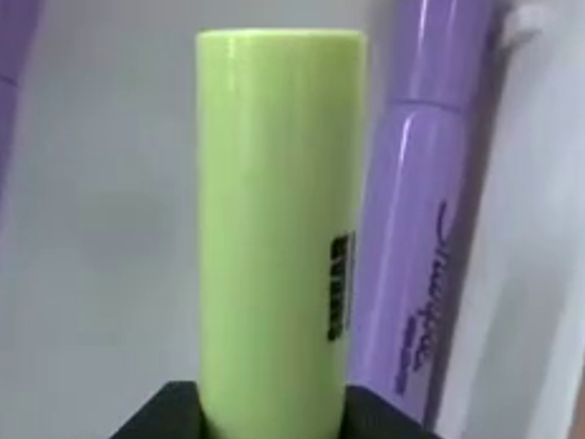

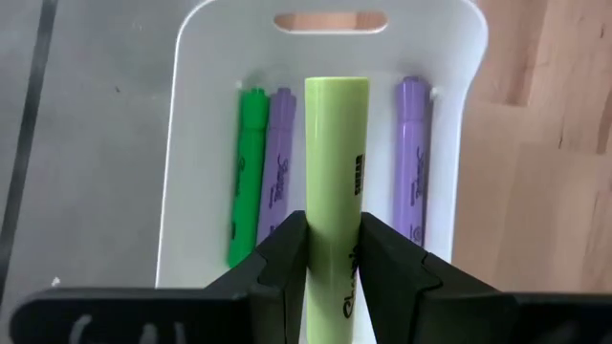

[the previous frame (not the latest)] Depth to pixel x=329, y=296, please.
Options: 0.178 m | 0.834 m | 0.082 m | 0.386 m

0.082 m

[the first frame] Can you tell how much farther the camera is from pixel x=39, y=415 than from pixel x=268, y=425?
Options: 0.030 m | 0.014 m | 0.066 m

0.066 m

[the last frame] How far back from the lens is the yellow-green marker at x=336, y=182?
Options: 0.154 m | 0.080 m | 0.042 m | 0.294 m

0.080 m

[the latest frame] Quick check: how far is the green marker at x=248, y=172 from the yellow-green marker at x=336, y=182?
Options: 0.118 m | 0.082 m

0.118 m

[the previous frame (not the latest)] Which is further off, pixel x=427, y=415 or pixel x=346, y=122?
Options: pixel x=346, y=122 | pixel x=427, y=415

pixel x=427, y=415

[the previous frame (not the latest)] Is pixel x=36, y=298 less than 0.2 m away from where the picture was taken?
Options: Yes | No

Yes

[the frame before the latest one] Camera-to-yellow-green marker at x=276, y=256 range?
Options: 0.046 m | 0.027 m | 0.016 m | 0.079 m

0.079 m

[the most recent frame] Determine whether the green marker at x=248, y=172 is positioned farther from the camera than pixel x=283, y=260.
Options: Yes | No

Yes

